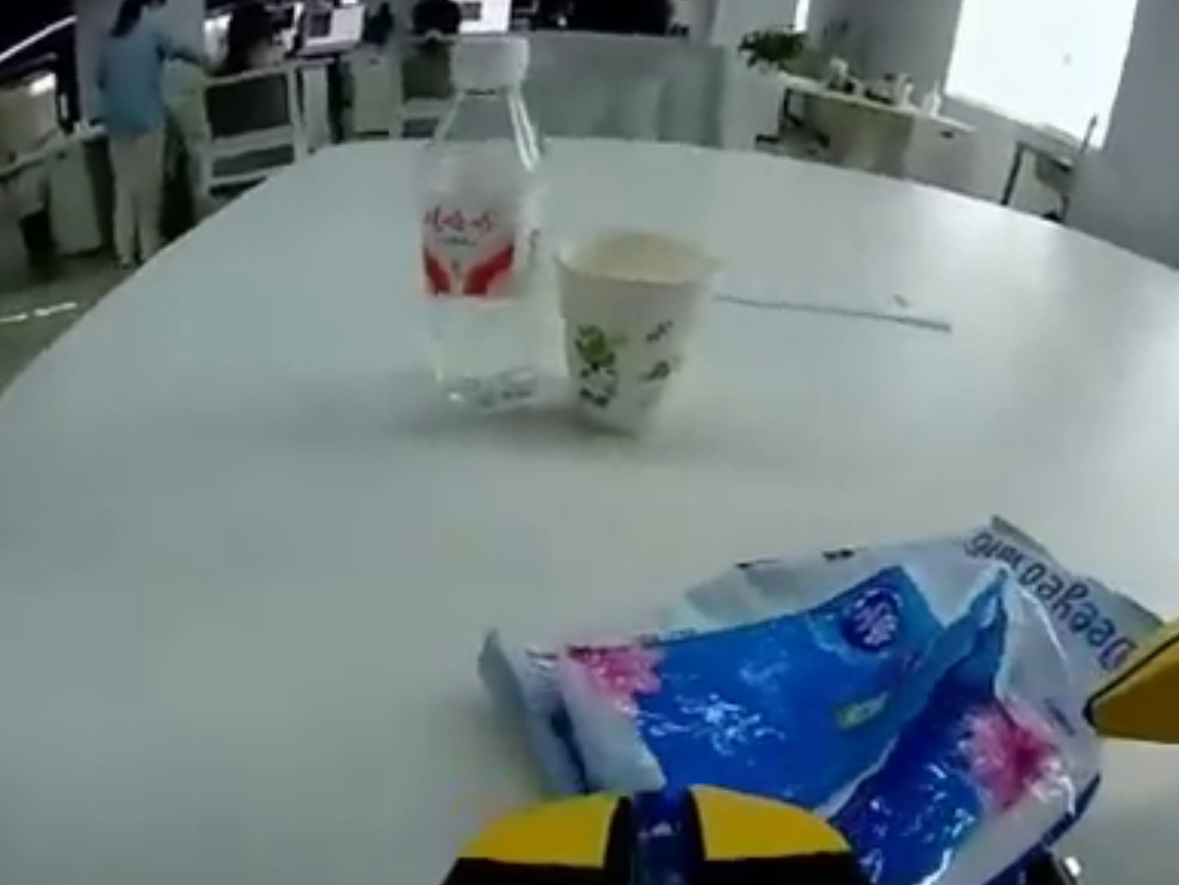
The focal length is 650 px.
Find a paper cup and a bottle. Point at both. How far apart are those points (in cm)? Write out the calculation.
Paper cup: at (629, 286), depth ≈ 25.0 cm
Bottle: at (482, 185), depth ≈ 23.4 cm
Offset across the image ≈ 7.4 cm
Depth offset = 25.0 - 23.4 = 1.6 cm
Total distance = √(offset across the image² + depth offset²) = √(7.4² + 1.6²) = 7.6 cm
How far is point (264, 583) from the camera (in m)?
0.218
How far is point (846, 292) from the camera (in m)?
0.480
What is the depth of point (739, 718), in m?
0.142
